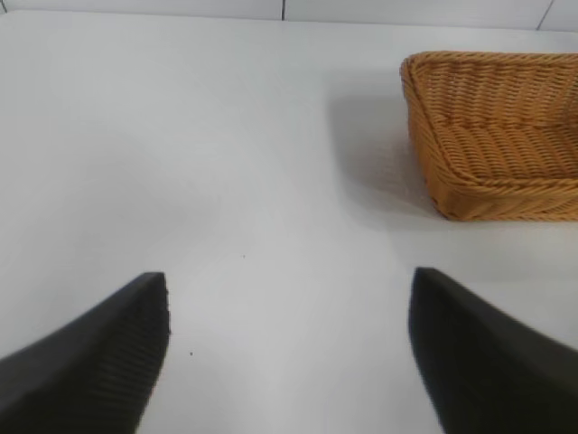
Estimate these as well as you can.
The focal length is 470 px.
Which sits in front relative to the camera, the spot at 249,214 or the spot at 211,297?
The spot at 211,297.
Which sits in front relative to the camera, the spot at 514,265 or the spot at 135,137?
The spot at 514,265.
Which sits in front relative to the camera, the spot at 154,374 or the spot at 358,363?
The spot at 154,374.
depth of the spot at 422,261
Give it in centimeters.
43.3 centimetres.
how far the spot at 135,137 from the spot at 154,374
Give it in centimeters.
43.5 centimetres.
